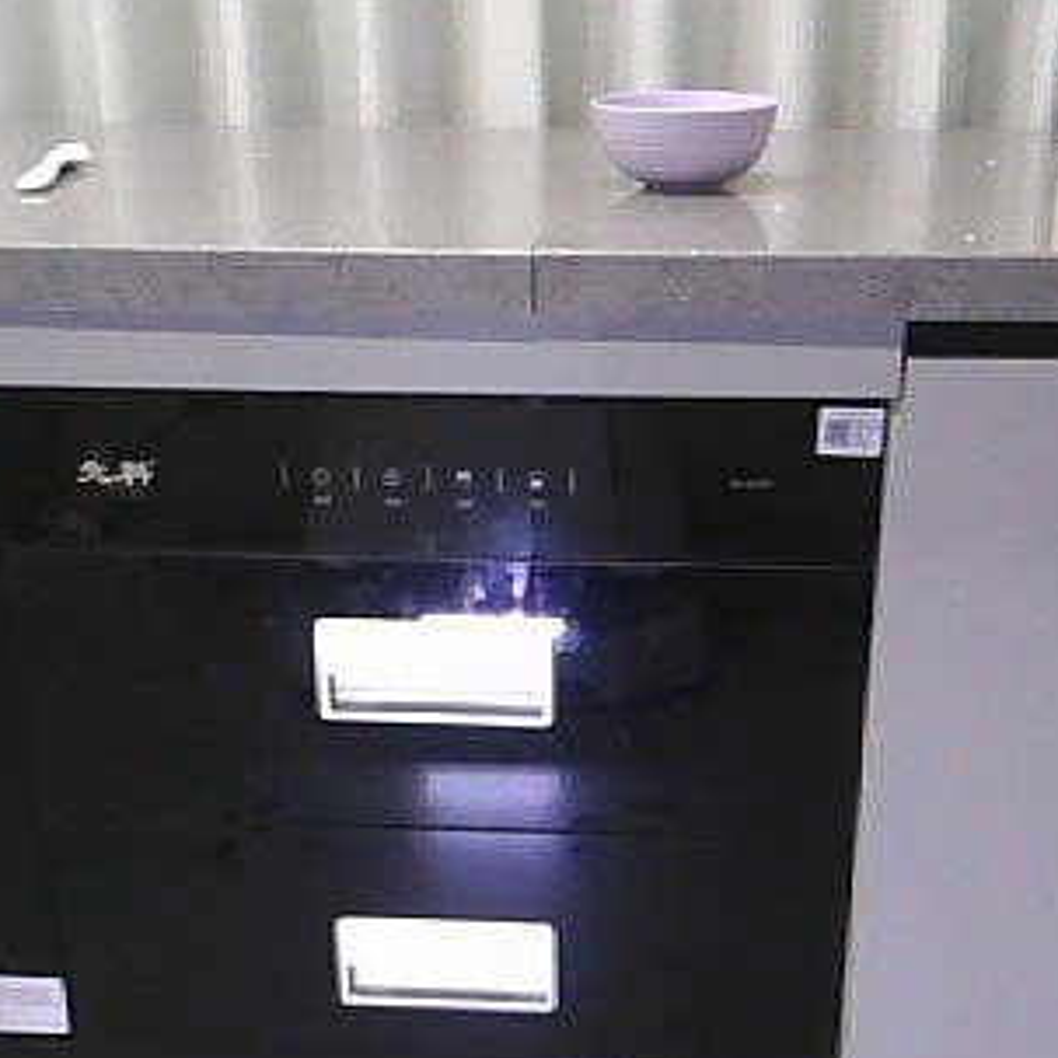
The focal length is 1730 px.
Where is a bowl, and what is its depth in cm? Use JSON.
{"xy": [686, 141], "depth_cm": 119.9}
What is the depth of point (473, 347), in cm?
105.0
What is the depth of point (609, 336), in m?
1.04
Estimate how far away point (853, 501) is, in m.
1.09
